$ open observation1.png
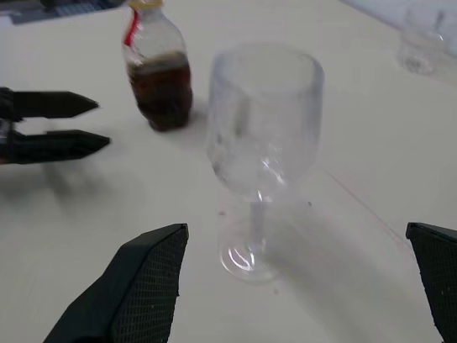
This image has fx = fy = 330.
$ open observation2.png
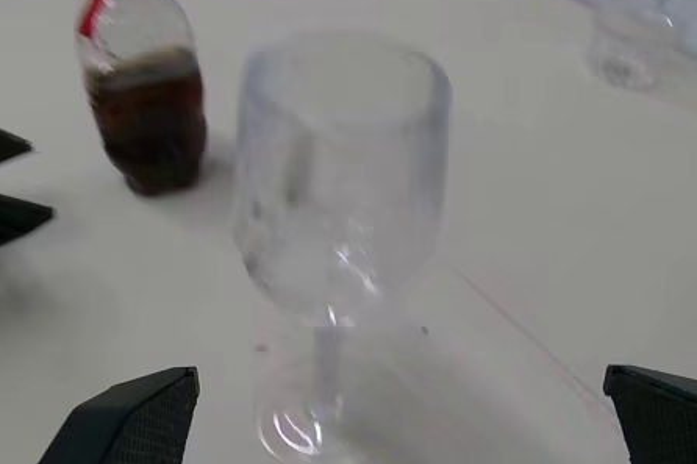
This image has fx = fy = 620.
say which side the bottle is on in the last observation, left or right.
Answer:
left
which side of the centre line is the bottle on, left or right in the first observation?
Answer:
left
